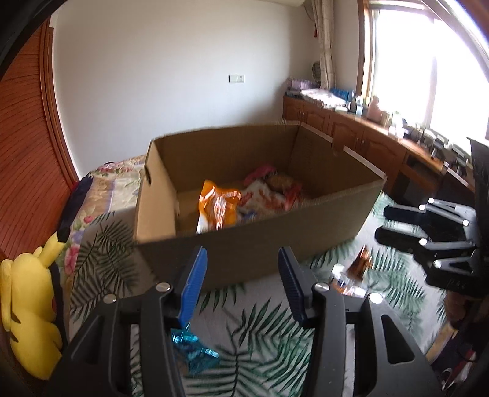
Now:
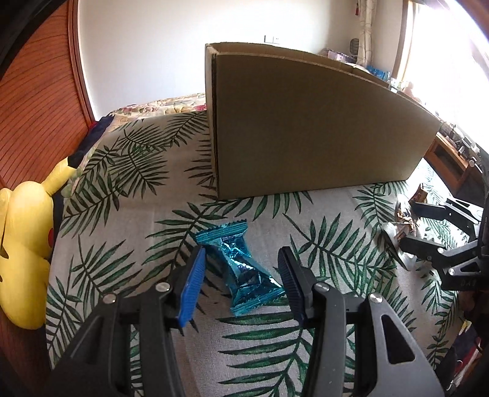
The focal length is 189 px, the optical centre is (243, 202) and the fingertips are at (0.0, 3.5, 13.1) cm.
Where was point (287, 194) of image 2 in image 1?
[226, 289]
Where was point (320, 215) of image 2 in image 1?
[252, 303]
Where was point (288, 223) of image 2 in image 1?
[224, 313]
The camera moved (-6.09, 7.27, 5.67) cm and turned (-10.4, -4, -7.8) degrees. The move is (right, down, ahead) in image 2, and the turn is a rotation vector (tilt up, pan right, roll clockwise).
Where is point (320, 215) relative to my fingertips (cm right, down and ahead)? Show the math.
Match in image 1: (252, 303)
Lens distortion: too large to triangulate
Depth by eye ≈ 16.5 cm
Right of the camera ≈ 7.2 cm
Down from the camera ≈ 1.2 cm
Offset = (right, down, depth) - fingertips = (7.2, 1.2, 16.5) - (0.0, 3.5, 13.1) = (7.2, -2.3, 3.4) cm
Would closing now pinch that exact spot? no
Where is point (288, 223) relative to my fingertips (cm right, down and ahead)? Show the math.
Match in image 1: (224, 313)
Lens distortion: too large to triangulate
Depth by eye ≈ 15.7 cm
Right of the camera = (x - centre x) × depth / focal length = (288 - 243) × 15.7 / 189 = 3.7 cm
Down from the camera = (y - centre y) × depth / focal length = (223 - 202) × 15.7 / 189 = 1.7 cm
Offset = (right, down, depth) - fingertips = (3.7, 1.7, 15.7) - (0.0, 3.5, 13.1) = (3.7, -1.8, 2.6) cm
Would closing now pinch that exact spot? no
